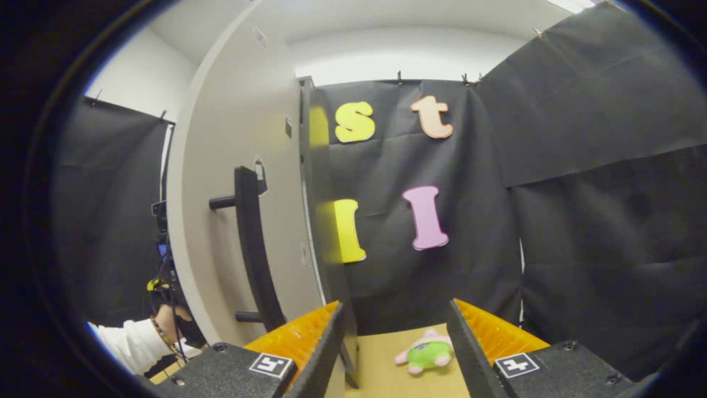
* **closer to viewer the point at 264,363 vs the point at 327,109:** The point at 264,363
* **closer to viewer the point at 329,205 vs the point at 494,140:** The point at 329,205
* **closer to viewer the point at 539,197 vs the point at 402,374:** The point at 402,374
